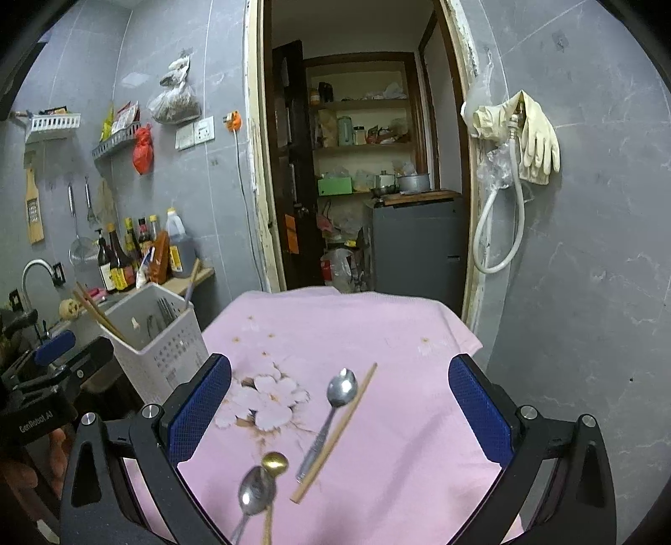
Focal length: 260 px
Judge whether the spoon near (331, 415) lies more than 190 mm away from the camera. Yes or no? Yes
What's the camera depth reading for the point at (156, 395)? Roughly is fine. 229 mm
What depth does the camera see the point at (301, 478) at? Roughly is fine. 208 mm
If you measured from the camera, how much farther would the point at (429, 113) be than the point at (474, 195)? Roughly is fine. 781 mm
